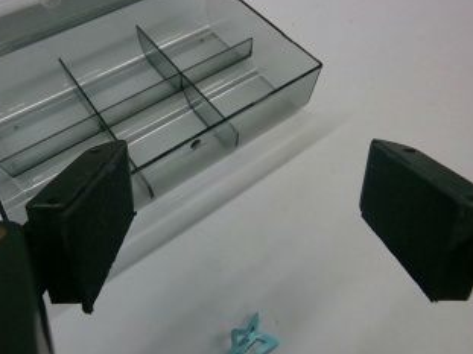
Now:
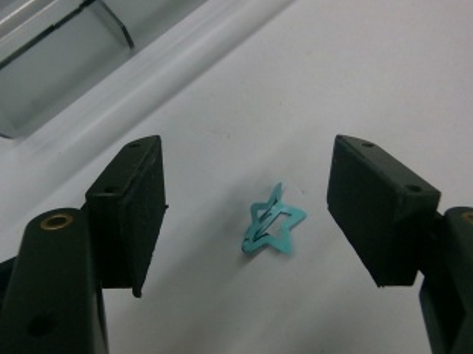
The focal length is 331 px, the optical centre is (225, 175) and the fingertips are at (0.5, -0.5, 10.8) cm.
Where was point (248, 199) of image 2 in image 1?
[230, 325]
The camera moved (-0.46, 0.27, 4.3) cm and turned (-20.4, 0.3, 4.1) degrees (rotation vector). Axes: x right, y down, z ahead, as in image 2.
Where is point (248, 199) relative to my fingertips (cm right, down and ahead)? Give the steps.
Match in image 1: (230, 325)
Lens distortion: small
Corrected for the turn = (230, 325) rotated by (20.4, -0.3, -4.1) degrees = (234, 198)
Parallax in x = 234 − 248 = -14 px
Pixels from centre = 234 − 225 = 9 px
Depth = (focal length × move right − pixels from centre × move ahead) ÷ parallax = (331 × (-0.46) − 9 × 4.3) ÷ (-14) = (-152.26 − 38.7) ÷ (-14) = -190.96 ÷ (-14) = 13.6 cm
Right of the camera = (x − centre x) × depth ÷ focal length = (248 − 225) × 13.6 ÷ 331 = 0.9 cm
Down from the camera = (y − centre y) × depth ÷ focal length = (199 − 175) × 13.6 ÷ 331 = 1.0 cm
Offset = (right, down, depth) − fingertips = (0.9, 1.0, 13.6) − (0.5, -0.5, 10.8) = (0.4, 1.5, 2.8) cm
Between the fingers? no
